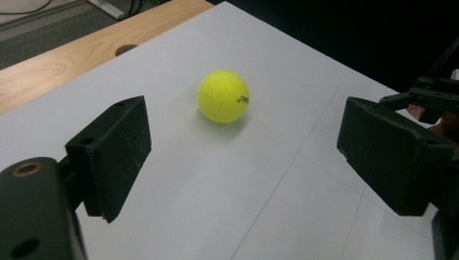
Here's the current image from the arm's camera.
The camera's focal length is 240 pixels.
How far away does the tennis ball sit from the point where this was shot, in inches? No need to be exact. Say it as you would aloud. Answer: eleven inches
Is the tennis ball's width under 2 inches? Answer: nope
